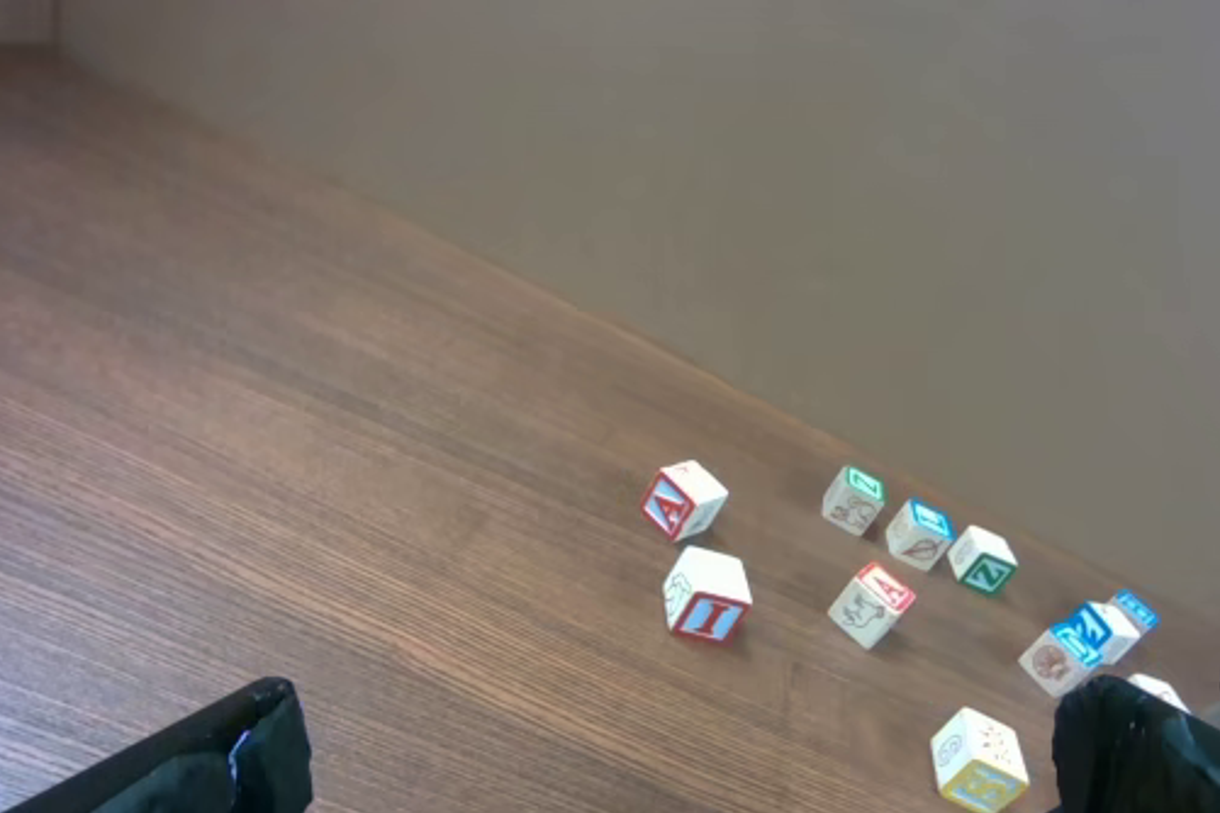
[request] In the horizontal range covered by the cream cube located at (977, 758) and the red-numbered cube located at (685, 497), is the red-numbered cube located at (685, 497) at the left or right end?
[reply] Left.
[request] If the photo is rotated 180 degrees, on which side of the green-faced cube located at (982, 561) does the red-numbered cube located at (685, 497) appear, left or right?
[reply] Right.
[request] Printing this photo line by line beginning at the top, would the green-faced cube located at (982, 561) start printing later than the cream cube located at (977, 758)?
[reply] No.
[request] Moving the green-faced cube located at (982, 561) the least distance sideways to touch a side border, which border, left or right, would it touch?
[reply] Right.
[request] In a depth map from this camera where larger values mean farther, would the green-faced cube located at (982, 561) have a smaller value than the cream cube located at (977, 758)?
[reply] No.
